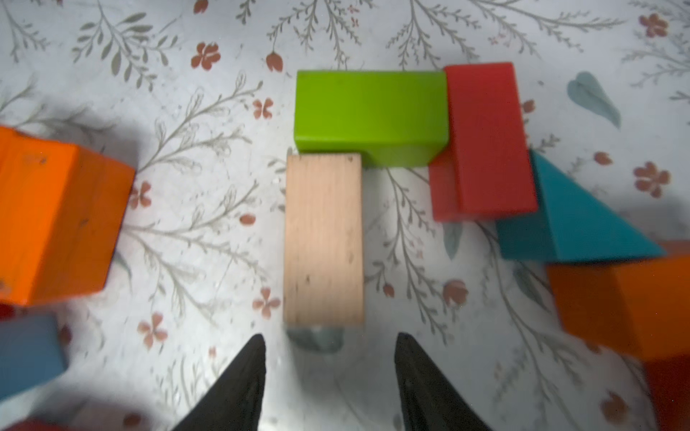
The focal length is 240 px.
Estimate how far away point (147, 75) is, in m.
0.13
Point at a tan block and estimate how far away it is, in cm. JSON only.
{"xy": [322, 239], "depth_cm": 8.8}
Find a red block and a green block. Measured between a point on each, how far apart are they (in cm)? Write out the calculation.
Red block: pixel (486, 137), depth ≈ 9.3 cm
Green block: pixel (369, 112), depth ≈ 9.5 cm
Offset across the image ≈ 4.6 cm
Depth offset = 9.5 - 9.3 = 0.2 cm
Straight-line distance = sqrt(offset across the image^2 + depth offset^2) = sqrt(4.6^2 + 0.2^2) = 4.6 cm
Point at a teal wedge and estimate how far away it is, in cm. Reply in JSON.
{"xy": [583, 223], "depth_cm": 8.7}
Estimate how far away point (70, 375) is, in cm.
11.0
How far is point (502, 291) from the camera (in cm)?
11.1
